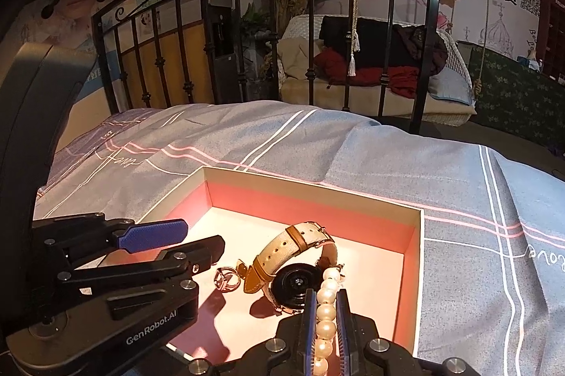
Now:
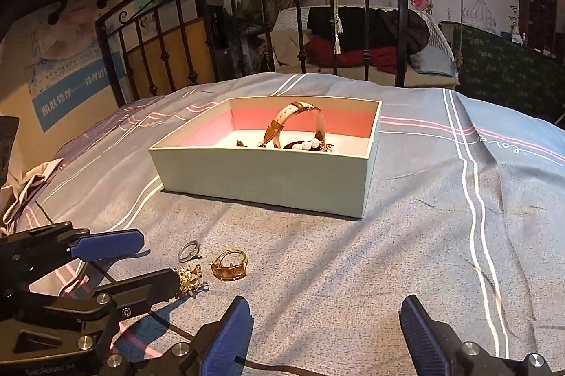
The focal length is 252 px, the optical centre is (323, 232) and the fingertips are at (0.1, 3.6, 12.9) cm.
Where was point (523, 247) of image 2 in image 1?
out of view
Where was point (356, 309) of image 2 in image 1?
out of view
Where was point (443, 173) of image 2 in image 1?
[488, 343]
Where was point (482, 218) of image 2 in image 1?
out of view
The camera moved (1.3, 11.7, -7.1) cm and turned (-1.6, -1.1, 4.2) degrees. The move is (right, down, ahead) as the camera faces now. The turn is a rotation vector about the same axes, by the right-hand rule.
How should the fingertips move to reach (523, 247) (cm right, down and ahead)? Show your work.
In image 1: out of view, so can't triangulate
Estimated depth ≈ 15.0 cm
Right of the camera ≈ 15.6 cm
Down from the camera ≈ 1.2 cm
Offset = (right, down, depth) - fingertips = (15.6, 1.2, 15.0) - (0.1, 3.6, 12.9) = (15.5, -2.4, 2.1) cm
If I closed now, would that point be between the fingertips? no
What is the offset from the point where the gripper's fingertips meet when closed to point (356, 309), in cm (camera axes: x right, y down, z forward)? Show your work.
In image 1: out of view, so can't triangulate
Estimated depth ≈ 12.4 cm
Right of the camera ≈ 1.7 cm
Down from the camera ≈ 4.0 cm
Offset = (right, down, depth) - fingertips = (1.7, 4.0, 12.4) - (0.1, 3.6, 12.9) = (1.6, 0.4, -0.5) cm
If I closed now, would that point be between the fingertips? yes
